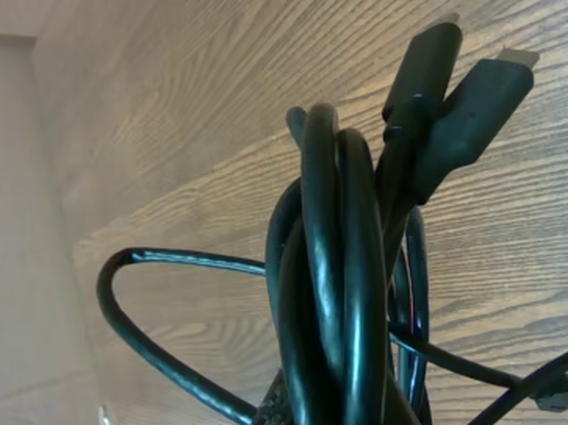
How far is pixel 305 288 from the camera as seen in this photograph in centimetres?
7.1

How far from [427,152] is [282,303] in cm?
4.5

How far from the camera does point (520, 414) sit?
30.4 cm

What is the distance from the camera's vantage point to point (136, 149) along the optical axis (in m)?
0.702

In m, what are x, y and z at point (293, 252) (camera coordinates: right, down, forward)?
(0.002, 0.006, 0.074)

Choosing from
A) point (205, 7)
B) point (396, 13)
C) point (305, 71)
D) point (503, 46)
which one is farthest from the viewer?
point (205, 7)

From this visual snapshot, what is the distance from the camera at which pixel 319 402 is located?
0.064m

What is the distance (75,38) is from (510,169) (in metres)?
0.750

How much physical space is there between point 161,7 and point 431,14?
38.0cm

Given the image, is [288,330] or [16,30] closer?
[288,330]

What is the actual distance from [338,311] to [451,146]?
0.045 metres

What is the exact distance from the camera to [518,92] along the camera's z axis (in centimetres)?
9.5

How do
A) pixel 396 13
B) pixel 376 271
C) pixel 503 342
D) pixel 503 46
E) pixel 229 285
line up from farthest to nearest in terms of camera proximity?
pixel 229 285, pixel 396 13, pixel 503 342, pixel 503 46, pixel 376 271

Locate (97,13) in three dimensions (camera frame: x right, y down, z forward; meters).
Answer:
(-0.257, -0.280, 0.744)

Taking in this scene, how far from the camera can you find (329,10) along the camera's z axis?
387 mm

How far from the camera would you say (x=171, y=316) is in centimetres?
69.3

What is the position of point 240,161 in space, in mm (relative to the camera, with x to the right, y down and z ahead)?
(-41, -51, 513)

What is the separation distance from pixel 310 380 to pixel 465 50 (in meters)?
0.286

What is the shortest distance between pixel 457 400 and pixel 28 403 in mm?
807

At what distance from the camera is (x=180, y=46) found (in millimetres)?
574

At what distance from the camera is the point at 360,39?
1.200ft

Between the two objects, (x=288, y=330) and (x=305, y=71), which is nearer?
(x=288, y=330)

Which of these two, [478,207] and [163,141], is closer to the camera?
[478,207]
